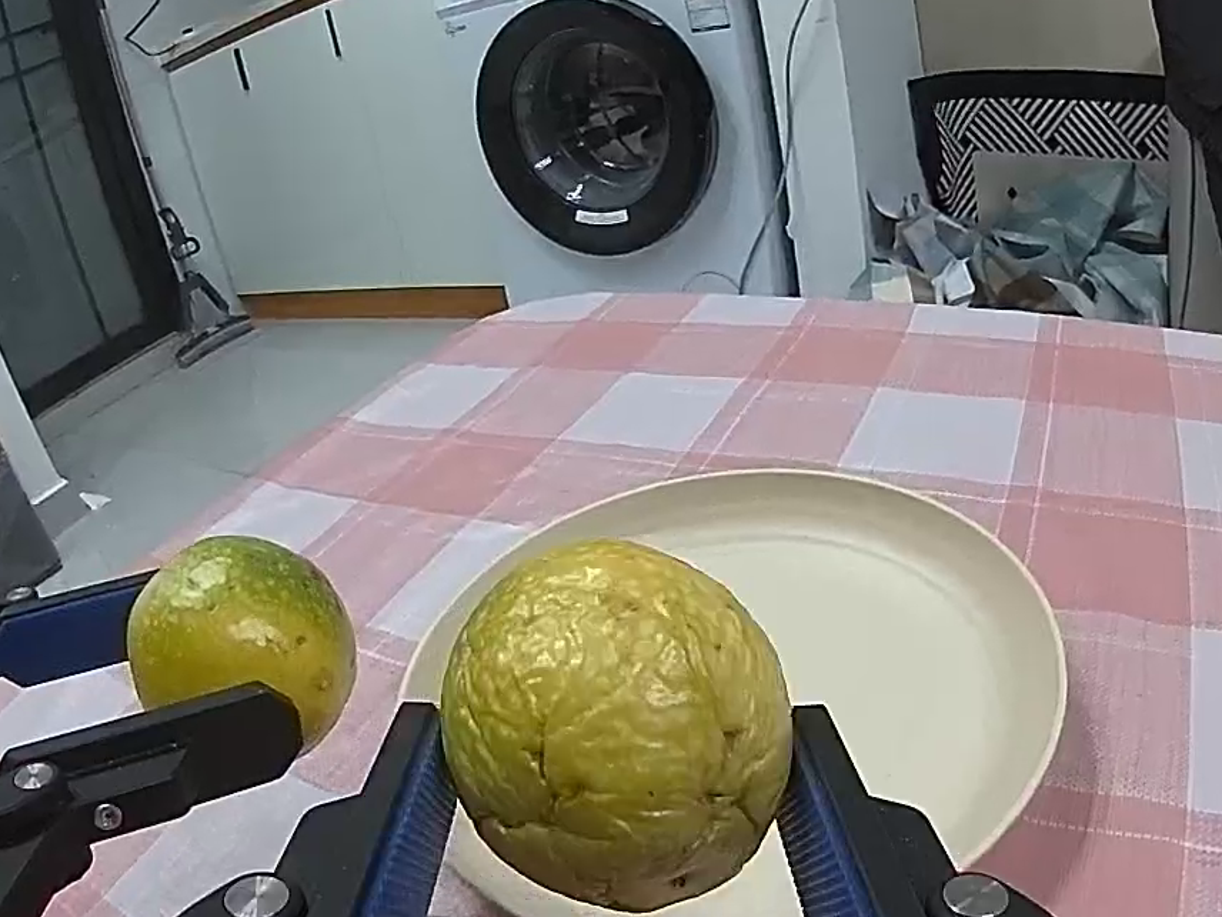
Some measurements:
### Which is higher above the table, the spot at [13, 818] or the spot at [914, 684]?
the spot at [13, 818]

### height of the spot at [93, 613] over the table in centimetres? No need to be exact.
11 cm

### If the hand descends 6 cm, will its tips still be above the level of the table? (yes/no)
yes

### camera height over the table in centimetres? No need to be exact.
20 cm

